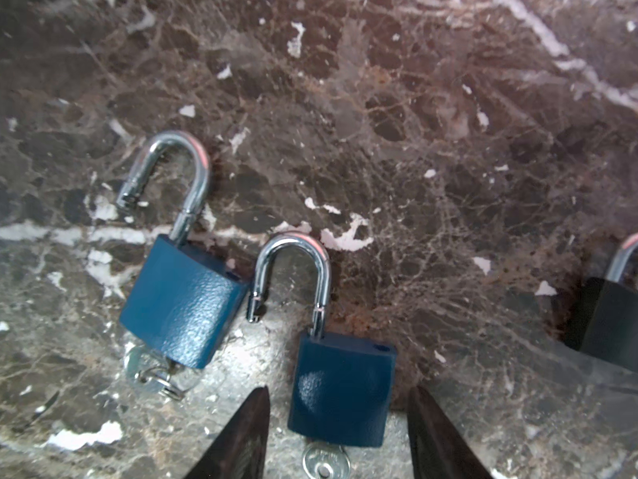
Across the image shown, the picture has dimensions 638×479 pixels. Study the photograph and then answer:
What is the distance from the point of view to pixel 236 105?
112 mm

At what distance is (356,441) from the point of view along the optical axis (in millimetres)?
96

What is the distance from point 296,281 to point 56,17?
136 mm

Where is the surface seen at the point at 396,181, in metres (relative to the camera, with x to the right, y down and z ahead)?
(0.032, -0.022, 0.108)

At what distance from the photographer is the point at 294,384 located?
0.10 metres

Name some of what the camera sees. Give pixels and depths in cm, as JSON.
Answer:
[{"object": "black padlock", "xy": [623, 327], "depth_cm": 9.2}]

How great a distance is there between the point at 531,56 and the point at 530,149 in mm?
34

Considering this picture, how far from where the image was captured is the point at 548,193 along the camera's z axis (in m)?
0.10

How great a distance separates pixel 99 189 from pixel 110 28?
0.06 m

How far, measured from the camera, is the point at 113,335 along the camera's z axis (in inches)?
4.60

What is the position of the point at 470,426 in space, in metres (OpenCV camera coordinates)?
(0.064, 0.074, 0.107)

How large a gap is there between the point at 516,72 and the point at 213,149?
0.410ft

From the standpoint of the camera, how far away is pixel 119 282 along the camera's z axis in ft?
0.38

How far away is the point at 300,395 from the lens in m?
0.10

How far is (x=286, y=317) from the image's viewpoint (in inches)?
4.40
